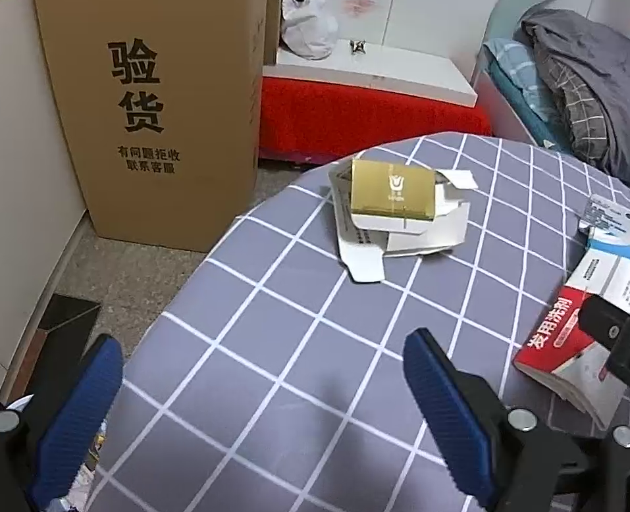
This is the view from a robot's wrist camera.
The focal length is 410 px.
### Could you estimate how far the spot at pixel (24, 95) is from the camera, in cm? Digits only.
62.8

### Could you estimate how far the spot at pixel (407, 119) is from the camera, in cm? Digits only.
115.9

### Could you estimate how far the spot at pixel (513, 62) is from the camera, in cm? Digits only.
115.0

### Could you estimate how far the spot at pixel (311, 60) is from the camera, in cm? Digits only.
111.8

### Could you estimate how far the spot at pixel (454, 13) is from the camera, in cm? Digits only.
120.0

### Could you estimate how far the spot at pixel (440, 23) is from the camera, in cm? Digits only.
123.5

